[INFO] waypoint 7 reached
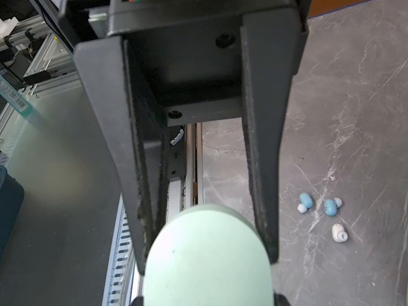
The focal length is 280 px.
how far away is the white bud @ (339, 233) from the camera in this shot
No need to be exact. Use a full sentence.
The white bud @ (339, 233) has a depth from the camera of 34 cm.
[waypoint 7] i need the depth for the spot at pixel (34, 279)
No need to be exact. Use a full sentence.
Along the camera's viewing axis, the spot at pixel (34, 279) is 46 cm out.
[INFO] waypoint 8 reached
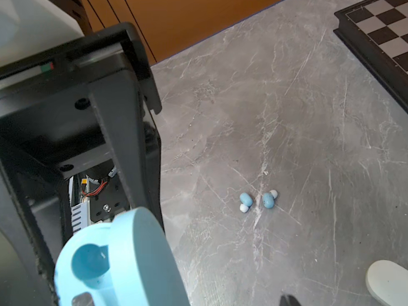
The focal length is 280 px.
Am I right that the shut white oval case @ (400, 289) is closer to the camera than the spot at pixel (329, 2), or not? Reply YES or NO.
YES.
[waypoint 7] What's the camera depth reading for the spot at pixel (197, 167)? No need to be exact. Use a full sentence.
In camera coordinates, the spot at pixel (197, 167) has a depth of 50 cm.
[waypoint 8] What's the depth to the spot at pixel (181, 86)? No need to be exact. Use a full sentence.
Along the camera's viewing axis, the spot at pixel (181, 86) is 62 cm out.
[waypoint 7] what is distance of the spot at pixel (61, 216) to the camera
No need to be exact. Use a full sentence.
The distance between the lens and the spot at pixel (61, 216) is 52 cm.
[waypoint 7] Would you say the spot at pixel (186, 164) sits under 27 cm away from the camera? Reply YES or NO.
NO.
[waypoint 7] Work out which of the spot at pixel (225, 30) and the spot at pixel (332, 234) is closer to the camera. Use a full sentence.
Between the spot at pixel (332, 234) and the spot at pixel (225, 30), the nearer to the camera turns out to be the spot at pixel (225, 30).
